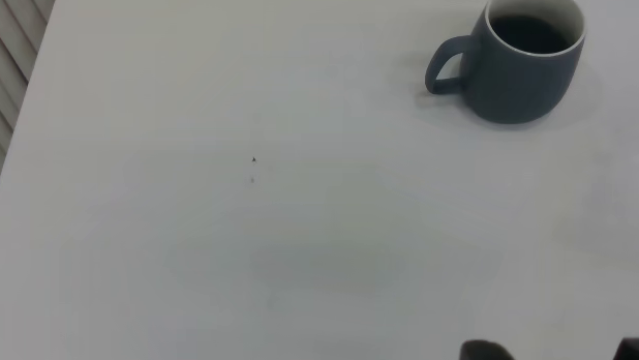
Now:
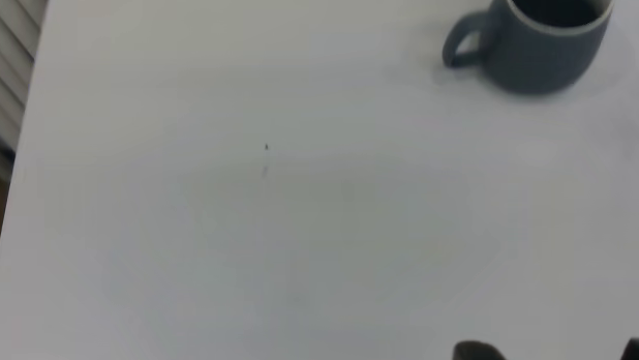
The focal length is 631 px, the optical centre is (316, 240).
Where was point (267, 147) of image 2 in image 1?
[254, 159]
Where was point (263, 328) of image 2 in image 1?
[240, 330]
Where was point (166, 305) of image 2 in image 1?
[143, 304]
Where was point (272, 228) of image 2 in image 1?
[254, 233]
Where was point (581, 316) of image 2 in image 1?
[557, 328]
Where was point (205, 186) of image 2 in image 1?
[190, 192]
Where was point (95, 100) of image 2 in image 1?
[87, 108]
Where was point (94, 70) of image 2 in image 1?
[89, 81]
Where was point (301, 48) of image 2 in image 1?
[291, 70]
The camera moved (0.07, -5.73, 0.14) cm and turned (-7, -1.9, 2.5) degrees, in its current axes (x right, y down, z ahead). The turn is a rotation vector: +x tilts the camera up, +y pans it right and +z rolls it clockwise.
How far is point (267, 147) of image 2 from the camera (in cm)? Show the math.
Match in image 1: (254, 159)
Lens distortion: small
Without the rotation = (254, 159) rotated by (7, 1.9, -2.5) degrees = (269, 82)
Parallax in y = 82 − 147 = -65 px
Pixels from centre = 82 − 240 = -158 px
Depth = (focal length × move down − pixels from centre × move ahead) ÷ parallax = (631 × (-5.73) − (-158) × 0.14) ÷ (-65) = (-3615.63 − (-22.12)) ÷ (-65) = -3593.51 ÷ (-65) = 55.3 cm
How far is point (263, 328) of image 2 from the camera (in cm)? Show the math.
Match in image 1: (240, 330)
Lens distortion: small
Without the rotation = (240, 330) rotated by (7, 1.9, -2.5) degrees = (264, 255)
Parallax in y = 255 − 328 = -73 px
Pixels from centre = 255 − 240 = 15 px
Depth = (focal length × move down − pixels from centre × move ahead) ÷ parallax = (631 × (-5.73) − 15 × 0.14) ÷ (-73) = (-3615.63 − 2.1) ÷ (-73) = -3617.73 ÷ (-73) = 49.6 cm
